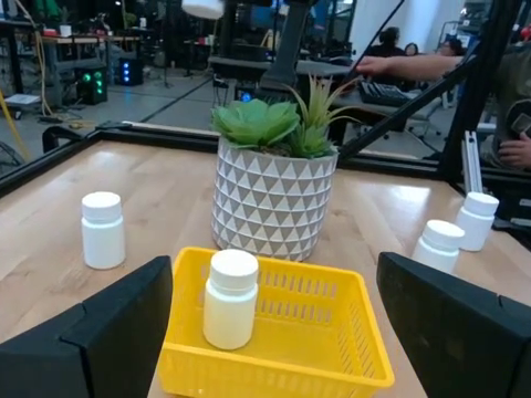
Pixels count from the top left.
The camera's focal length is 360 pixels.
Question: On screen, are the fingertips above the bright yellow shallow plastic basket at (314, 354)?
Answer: Yes.

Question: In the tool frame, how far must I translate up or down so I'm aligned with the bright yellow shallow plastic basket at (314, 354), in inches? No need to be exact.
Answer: Shift 6 inches down.

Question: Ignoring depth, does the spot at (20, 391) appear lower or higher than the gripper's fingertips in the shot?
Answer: In the shot, the spot at (20, 391) appears lower than the gripper's fingertips.

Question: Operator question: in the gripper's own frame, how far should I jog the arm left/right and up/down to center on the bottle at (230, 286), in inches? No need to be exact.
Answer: The gripper should go 1 inch left and 3 inches down.

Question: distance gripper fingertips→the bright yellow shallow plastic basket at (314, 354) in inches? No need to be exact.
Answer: Something like 8 inches.

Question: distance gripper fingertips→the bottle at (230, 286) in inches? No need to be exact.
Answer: Something like 6 inches.

